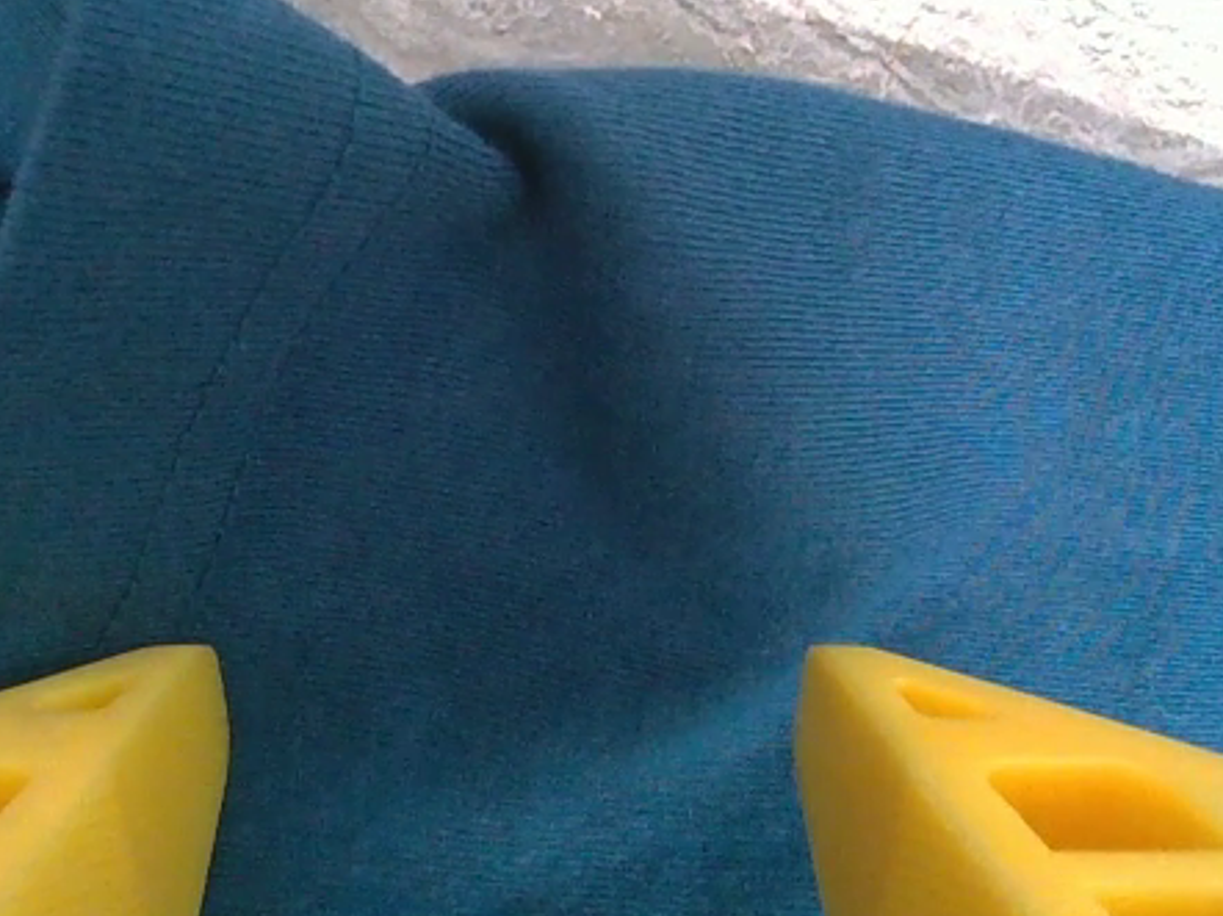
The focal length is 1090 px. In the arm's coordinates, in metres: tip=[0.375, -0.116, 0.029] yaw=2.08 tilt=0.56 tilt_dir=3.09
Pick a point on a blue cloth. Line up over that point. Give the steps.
Blue cloth: at (510, 408)
Going straight down, the gripper lands at: (490, 687)
Error right in the image ~ 0.001 m
Error up in the image ~ 0.026 m
Image right, in the arm's axes = (cos(yaw), sin(yaw)) = (cos(2.08), sin(2.08)) = (-0.487, 0.873)
Image up, in the arm's axes = (-sin(yaw), cos(yaw)) = (-0.873, -0.487)
Move = error right * image right + error up * image up = 0.001 * (-0.487, 0.873) + 0.026 * (-0.873, -0.487) = (-0.023, -0.012) m
Goal = tip + move = (0.375, -0.116) + (-0.023, -0.012) = (0.352, -0.128) m
Distance to move = sqrt((-0.023)**2 + (-0.012)**2) = 0.026 m
Already lined up (within 0.02 m)? 0.026 >= 0.02, so no
